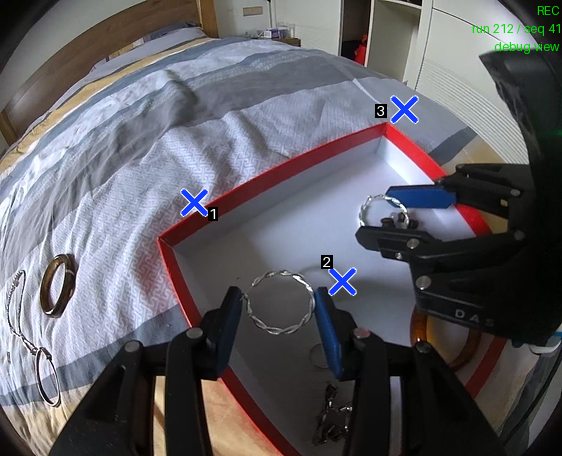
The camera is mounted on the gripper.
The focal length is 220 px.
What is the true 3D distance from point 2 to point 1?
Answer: 124mm.
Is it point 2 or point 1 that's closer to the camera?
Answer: Point 2.
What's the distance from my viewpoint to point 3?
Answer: 230mm.
